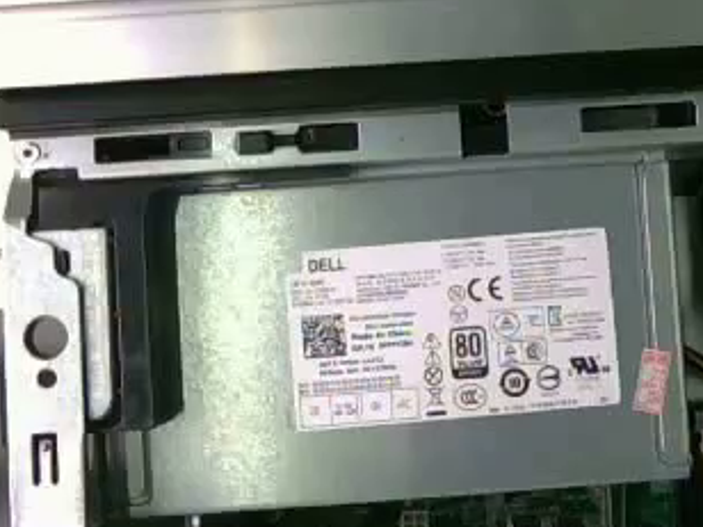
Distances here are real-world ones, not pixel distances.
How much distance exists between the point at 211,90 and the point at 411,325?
7.1cm

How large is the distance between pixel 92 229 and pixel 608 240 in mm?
119

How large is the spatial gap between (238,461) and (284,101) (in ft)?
0.280

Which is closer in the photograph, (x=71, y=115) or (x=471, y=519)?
(x=71, y=115)

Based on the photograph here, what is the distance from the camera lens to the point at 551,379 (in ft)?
0.697

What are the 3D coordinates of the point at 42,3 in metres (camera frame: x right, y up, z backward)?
(-0.128, 0.110, -0.395)

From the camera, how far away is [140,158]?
215mm

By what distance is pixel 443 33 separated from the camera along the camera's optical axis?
37.3cm

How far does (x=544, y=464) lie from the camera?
0.699 ft

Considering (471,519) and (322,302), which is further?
(471,519)

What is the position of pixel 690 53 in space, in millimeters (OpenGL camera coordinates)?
(78, 49, -197)

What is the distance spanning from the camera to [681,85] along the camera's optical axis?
19.8 centimetres

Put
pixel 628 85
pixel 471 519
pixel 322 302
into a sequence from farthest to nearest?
1. pixel 471 519
2. pixel 322 302
3. pixel 628 85

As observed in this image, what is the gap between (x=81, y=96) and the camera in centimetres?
21.4

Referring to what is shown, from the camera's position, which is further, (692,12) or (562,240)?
(692,12)

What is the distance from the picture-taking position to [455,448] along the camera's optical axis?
216mm

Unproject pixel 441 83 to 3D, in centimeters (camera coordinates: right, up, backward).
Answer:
(2.1, 4.1, -20.4)

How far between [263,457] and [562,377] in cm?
7.3

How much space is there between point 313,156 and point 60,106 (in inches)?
2.28

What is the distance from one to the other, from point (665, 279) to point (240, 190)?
10.3 cm

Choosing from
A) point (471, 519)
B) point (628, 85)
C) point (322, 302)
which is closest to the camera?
point (628, 85)

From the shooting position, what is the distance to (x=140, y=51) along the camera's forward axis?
0.390 metres

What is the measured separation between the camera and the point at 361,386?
21.8 cm
